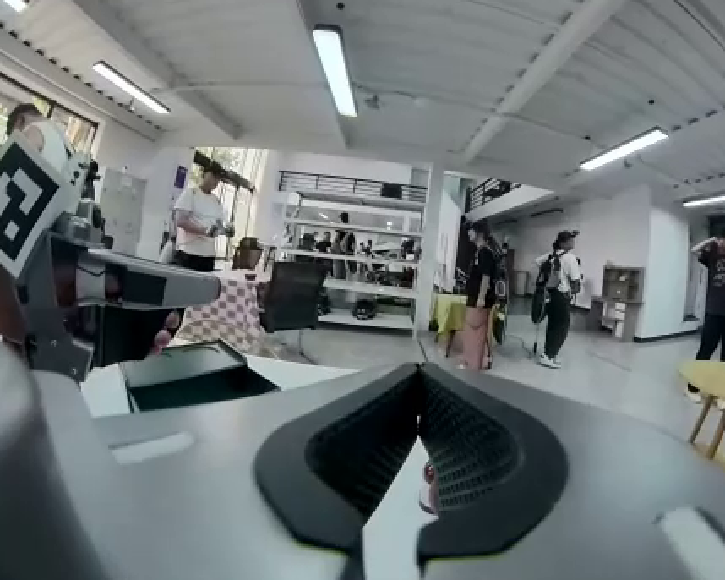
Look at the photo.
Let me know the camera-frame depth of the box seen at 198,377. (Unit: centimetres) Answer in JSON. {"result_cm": 48}
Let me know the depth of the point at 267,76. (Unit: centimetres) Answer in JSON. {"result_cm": 235}
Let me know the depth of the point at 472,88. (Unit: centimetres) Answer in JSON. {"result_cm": 199}
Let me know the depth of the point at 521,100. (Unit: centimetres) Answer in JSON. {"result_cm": 173}
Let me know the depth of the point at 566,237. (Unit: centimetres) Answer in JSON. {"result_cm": 240}
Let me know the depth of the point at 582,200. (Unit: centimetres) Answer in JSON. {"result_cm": 396}
